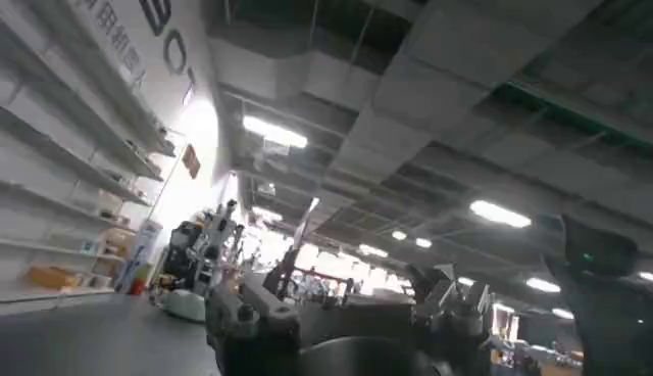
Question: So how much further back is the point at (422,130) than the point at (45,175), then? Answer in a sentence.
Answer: Behind the point at (45,175), at a greater camera distance, sits the point at (422,130), by 2.33 meters.

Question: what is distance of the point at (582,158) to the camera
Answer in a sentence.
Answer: The point at (582,158) has a depth from the camera of 4.83 meters.

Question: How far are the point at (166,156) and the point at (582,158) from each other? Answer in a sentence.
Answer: Taking depth into account, the point at (166,156) and the point at (582,158) are 5.76 meters apart.

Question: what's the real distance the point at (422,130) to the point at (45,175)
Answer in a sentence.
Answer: The 3D distance between the point at (422,130) and the point at (45,175) comes to 4.20 meters.

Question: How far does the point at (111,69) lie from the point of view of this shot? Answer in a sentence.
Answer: The point at (111,69) appears at a camera distance of 2.38 meters.

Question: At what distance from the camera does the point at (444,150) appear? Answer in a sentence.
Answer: From where the picture was taken, the point at (444,150) is about 6.23 meters away.

